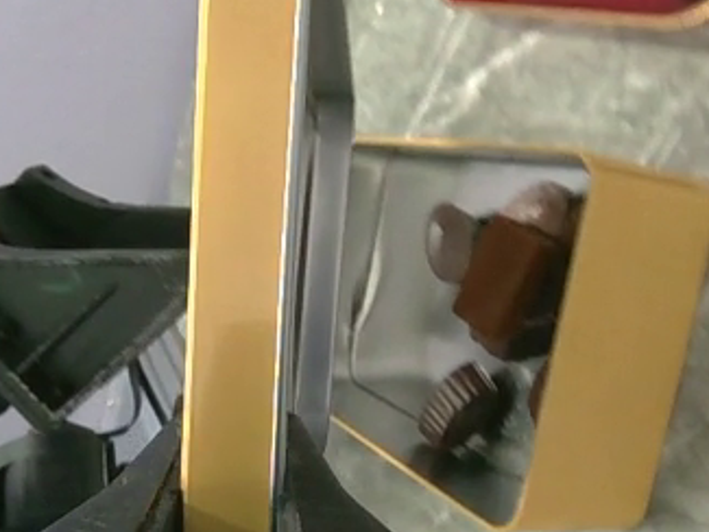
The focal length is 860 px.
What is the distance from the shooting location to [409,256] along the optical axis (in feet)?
1.328

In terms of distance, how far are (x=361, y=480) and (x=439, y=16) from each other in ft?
0.732

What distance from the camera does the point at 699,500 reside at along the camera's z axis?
0.257 m

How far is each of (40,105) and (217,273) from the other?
2.145ft

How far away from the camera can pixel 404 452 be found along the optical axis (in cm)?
33.5

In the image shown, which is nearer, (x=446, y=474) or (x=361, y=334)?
(x=446, y=474)

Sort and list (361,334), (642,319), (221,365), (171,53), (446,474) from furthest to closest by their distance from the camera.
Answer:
(171,53) → (361,334) → (446,474) → (642,319) → (221,365)

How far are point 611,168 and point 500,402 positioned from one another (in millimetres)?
119

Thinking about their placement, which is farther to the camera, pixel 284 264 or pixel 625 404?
pixel 625 404

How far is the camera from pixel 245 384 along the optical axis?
3.94 inches

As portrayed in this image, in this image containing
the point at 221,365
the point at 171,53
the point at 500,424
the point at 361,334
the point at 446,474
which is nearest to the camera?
the point at 221,365

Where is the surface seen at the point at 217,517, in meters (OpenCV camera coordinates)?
(-0.016, 0.030, 0.099)

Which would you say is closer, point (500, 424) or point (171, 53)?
point (500, 424)

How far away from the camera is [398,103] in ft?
1.412

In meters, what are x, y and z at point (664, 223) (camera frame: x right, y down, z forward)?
(0.087, -0.012, 0.254)

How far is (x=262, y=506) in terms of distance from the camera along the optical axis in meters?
0.099

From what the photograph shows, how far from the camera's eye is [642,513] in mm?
269

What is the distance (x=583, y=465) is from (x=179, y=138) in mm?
557

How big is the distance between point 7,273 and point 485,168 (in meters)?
0.192

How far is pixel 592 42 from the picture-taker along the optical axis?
1.049ft

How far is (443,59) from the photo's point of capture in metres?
0.400

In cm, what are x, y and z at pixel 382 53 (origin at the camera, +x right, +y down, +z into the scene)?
(1.3, -10.8, 44.9)

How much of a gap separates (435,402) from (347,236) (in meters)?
0.147
